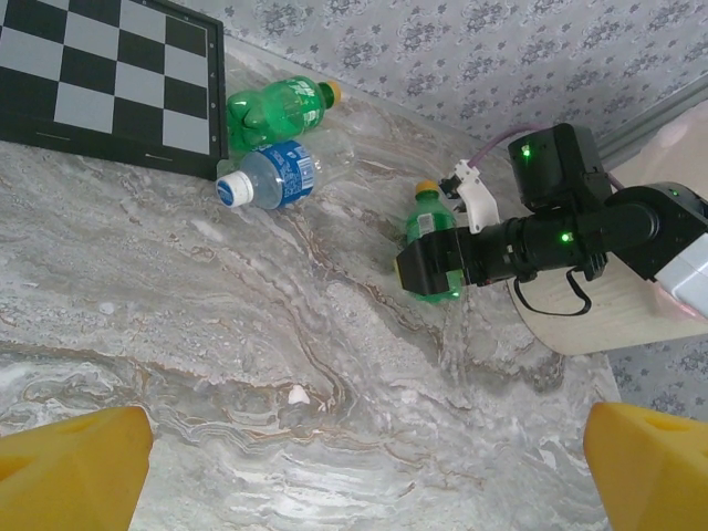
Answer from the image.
which way to nudge the arm for the blue label at 291,159, left or right
[A] left [B] right
-> A
Where does the checkerboard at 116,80 sit laterally compared with the fingertips?
[A] 21.9 cm right [B] 21.9 cm left
-> B
up or down in the cam view to aim at the checkerboard
[A] down [B] up
-> B
Along the gripper's pointing direction, would the checkerboard lie beyond a 22 cm advance?
[A] Yes [B] No
-> A
